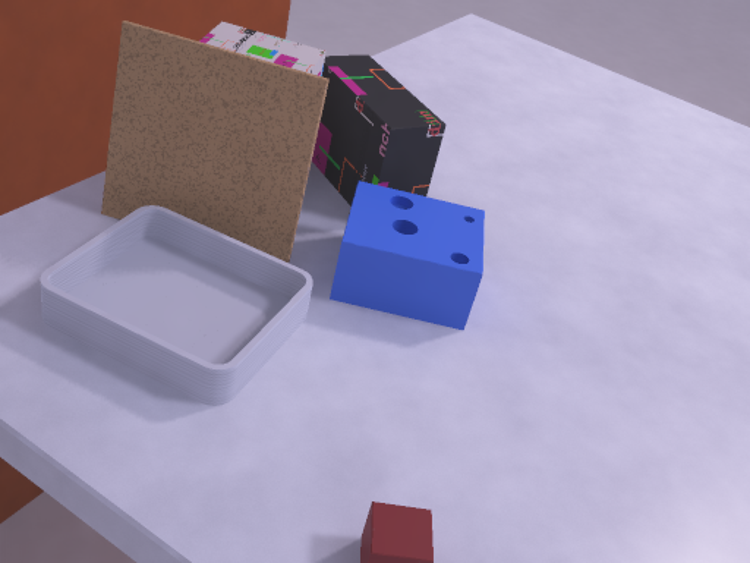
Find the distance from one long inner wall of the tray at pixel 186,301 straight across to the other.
10.1 cm
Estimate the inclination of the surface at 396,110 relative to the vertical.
90 degrees
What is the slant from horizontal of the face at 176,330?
0 degrees
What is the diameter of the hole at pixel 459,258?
1.2 cm
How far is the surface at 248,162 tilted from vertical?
11 degrees
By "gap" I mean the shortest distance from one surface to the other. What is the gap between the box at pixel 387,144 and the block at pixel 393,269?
1.7 cm
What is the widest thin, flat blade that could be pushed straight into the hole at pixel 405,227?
1.7 cm
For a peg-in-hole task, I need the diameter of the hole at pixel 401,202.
1.7 cm
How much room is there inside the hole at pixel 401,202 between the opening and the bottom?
0.7 cm
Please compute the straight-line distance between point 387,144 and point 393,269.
10.5 cm
